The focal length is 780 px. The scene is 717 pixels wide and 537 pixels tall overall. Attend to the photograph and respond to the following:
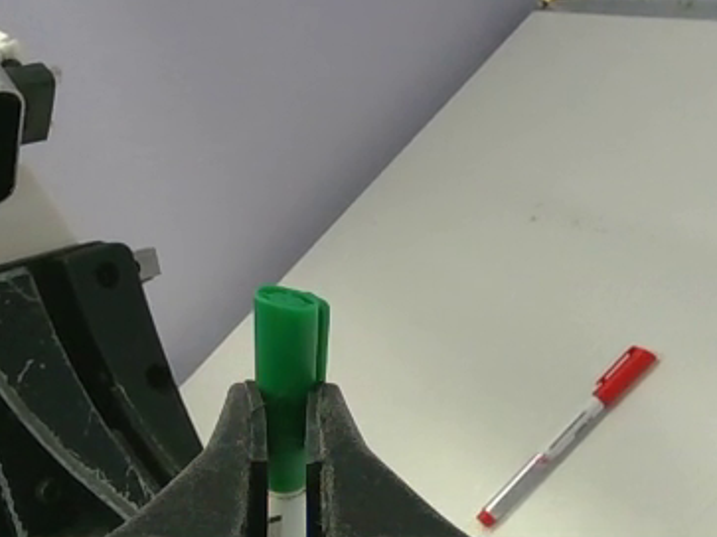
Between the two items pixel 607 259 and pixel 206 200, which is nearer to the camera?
pixel 607 259

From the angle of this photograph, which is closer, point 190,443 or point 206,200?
point 190,443

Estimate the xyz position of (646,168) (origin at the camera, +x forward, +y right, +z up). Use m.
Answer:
(0.584, 0.207, 0.071)

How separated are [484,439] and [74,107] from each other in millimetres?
466

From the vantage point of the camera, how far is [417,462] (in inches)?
20.78

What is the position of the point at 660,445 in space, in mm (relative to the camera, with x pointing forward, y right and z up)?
(434, 165, -98)

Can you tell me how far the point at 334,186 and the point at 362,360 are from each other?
10.32 inches

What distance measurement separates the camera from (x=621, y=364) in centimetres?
47.1

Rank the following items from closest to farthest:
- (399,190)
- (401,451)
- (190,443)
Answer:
(190,443) < (401,451) < (399,190)

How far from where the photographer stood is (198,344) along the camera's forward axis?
82.3 centimetres

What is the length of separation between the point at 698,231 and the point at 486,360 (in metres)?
0.159

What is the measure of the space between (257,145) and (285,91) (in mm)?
59

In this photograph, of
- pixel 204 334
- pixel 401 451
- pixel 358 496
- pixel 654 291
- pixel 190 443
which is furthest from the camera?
pixel 204 334

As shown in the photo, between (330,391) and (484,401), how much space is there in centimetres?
40.9

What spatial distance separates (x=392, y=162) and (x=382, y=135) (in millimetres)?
46

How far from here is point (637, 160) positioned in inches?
23.45

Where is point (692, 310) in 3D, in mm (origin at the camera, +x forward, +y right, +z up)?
(480, 199, -26)

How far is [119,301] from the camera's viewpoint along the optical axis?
0.213 meters

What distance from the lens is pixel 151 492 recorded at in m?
0.185

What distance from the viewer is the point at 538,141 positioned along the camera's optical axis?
26.95 inches

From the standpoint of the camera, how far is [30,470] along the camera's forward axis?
0.656ft

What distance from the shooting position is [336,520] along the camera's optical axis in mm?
81

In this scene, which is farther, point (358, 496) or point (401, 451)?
point (401, 451)
